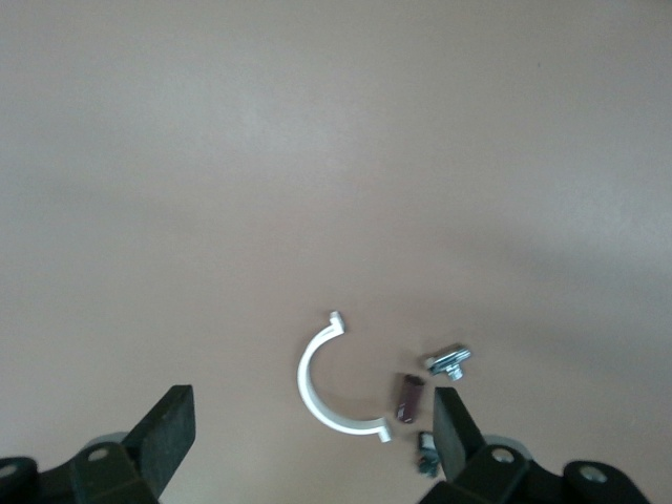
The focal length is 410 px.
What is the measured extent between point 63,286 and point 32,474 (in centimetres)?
62.6

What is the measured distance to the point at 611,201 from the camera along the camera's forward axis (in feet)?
1.648

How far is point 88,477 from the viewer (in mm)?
97

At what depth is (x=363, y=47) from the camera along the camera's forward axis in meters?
0.505

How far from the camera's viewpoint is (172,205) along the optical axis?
573 millimetres

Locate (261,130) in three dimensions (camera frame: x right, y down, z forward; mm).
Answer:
(-103, -167, 539)

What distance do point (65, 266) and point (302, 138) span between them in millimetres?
412

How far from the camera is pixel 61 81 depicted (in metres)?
0.560

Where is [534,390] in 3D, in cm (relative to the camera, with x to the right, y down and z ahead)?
(27.0, 18.4, 55.8)

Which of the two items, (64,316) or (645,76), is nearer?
(645,76)

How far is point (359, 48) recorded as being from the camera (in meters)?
0.506

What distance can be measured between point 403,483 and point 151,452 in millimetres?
587

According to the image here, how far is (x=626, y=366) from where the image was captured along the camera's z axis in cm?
53.7

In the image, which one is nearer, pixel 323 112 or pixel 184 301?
pixel 323 112

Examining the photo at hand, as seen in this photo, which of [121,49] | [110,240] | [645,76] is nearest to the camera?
[645,76]

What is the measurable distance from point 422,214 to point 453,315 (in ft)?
0.472

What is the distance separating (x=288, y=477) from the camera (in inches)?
24.87

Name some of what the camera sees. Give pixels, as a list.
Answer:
- white half-ring [305, 381]
